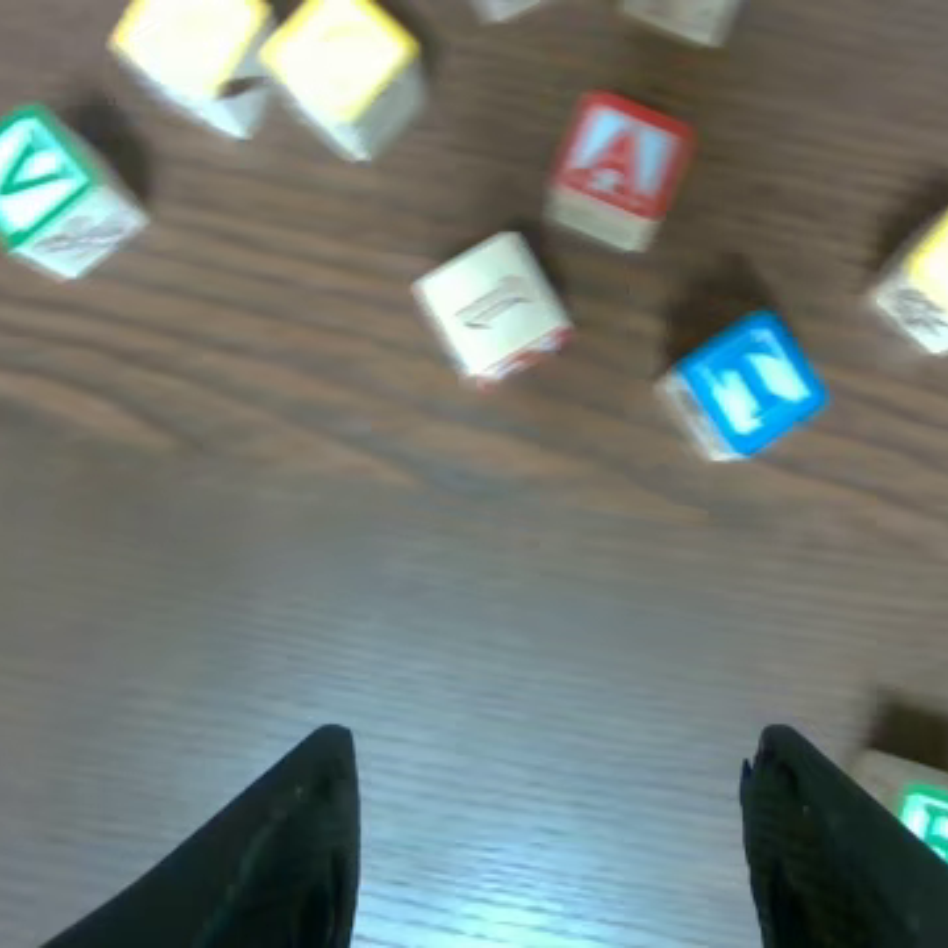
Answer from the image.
Q1. Which way does the block at 56,209 travel if it's shoved inward, toward the photo's middle, right or left?
A1. Right.

Q2. For 'the gripper does not have the block at 56,209 on its ___ side' to be inaccurate in the camera view, which word goes in the blank, right or left?
A2. Left.

